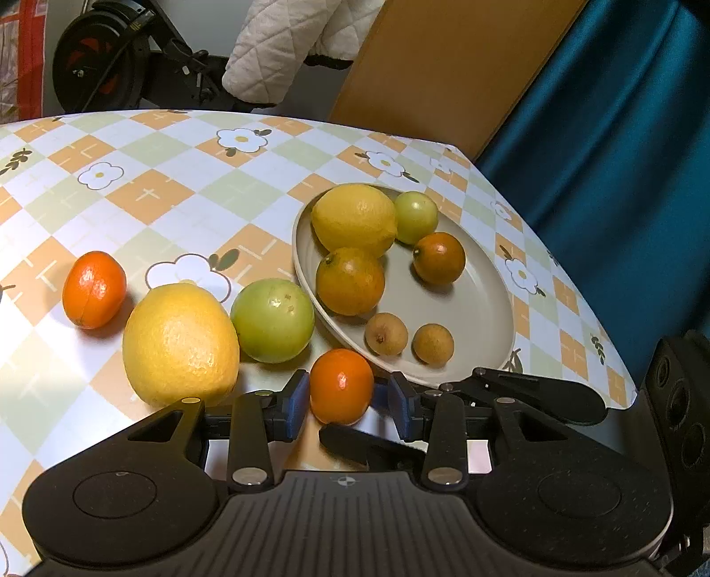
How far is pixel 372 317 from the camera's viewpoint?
23.0 centimetres

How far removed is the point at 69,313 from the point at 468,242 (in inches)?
12.83

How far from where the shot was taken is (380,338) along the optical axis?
20.0 cm

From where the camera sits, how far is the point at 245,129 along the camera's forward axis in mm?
327

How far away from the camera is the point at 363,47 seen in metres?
0.468

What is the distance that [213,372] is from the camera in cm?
12.5

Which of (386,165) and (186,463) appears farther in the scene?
(386,165)

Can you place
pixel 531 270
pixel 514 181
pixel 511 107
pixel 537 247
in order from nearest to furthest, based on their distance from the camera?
pixel 531 270
pixel 537 247
pixel 511 107
pixel 514 181

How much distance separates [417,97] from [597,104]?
35.8 centimetres

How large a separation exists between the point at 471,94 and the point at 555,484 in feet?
2.151

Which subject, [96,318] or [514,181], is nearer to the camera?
[96,318]

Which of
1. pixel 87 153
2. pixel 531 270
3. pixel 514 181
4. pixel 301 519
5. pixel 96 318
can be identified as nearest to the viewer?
pixel 301 519

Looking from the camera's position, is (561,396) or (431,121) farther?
(431,121)

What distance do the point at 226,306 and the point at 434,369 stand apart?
144mm

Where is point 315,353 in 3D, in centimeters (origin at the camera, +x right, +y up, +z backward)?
(-1.9, -3.2, -20.1)

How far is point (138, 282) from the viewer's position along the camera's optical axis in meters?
0.177

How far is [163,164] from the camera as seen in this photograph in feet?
0.803

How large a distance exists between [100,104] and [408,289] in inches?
47.53

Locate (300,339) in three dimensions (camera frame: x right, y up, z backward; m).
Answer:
(-0.024, -0.020, -0.167)

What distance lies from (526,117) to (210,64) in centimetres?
80.4

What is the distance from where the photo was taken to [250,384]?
6.84 inches

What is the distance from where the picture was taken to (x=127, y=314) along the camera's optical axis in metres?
0.163

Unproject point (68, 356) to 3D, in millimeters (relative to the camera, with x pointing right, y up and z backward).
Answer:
(-153, -30, -133)
